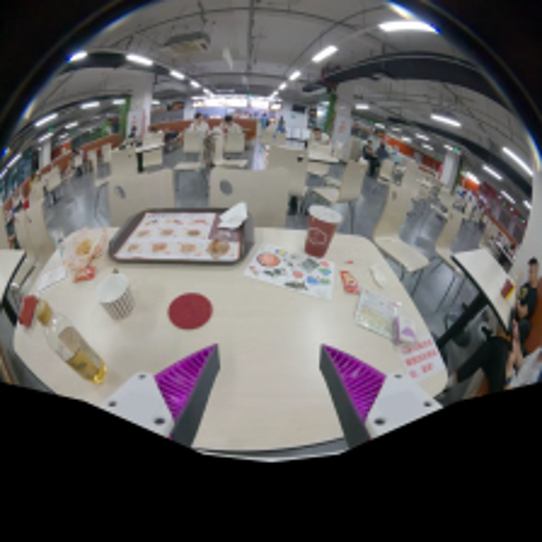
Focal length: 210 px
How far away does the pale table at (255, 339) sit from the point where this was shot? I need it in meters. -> 0.363 m.
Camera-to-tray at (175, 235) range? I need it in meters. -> 0.565 m.
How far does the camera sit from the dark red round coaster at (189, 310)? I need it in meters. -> 0.388 m.
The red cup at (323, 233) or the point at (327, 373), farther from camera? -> The red cup at (323, 233).
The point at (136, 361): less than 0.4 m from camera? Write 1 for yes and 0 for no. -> 1
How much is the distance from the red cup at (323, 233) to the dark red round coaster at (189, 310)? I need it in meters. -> 0.365 m.
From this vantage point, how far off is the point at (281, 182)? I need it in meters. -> 0.881 m.
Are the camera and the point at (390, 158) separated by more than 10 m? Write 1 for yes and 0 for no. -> 0
